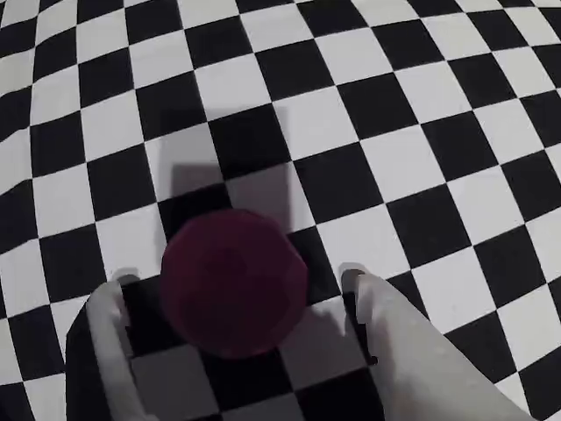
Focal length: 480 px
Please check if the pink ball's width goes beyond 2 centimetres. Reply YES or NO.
YES
